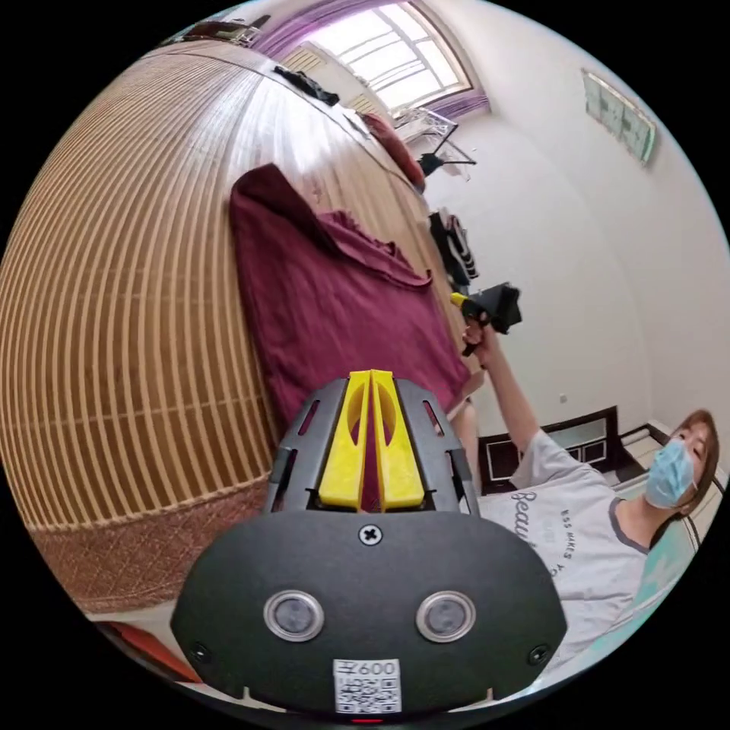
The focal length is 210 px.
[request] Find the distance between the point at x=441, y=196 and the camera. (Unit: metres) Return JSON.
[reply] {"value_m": 3.66}
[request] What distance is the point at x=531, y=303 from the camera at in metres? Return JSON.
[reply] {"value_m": 3.19}
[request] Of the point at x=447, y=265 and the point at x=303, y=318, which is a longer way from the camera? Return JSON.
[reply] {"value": "point at x=447, y=265"}
